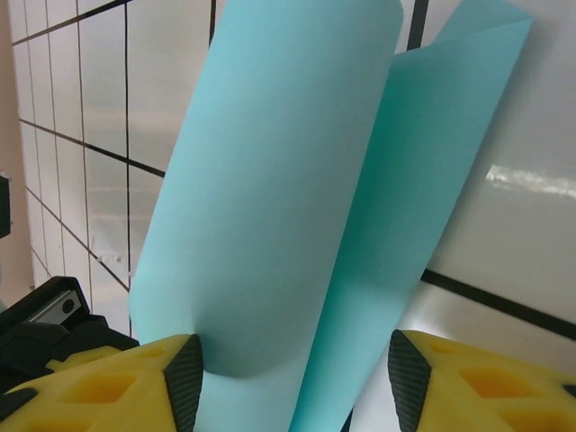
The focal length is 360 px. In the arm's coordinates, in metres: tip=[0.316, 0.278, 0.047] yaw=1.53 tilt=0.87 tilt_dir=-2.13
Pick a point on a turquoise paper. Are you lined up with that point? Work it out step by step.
Turquoise paper: at (240, 251)
Where the gripper would land if lowered vertically: (295, 351)
Error right in the image ≈ -0.003 m
Error up in the image ≈ 0.028 m
Image right, in the arm's axes = (cos(yaw), sin(yaw)) = (cos(1.53), sin(1.53)) = (0.041, 0.999)
Image up, in the arm's axes = (-sin(yaw), cos(yaw)) = (-0.999, 0.041)
Move = error right × image right + error up × image up = -0.003 × (0.041, 0.999) + 0.028 × (-0.999, 0.041) = (-0.028, -0.002) m
New position = tip + move = (0.316, 0.278) + (-0.028, -0.002) = (0.288, 0.276) m
Distance to move = √((-0.028)² + (-0.002)²) = 0.028 m
Lined up (within 0.02 m)? 0.028 ≥ 0.02, so no
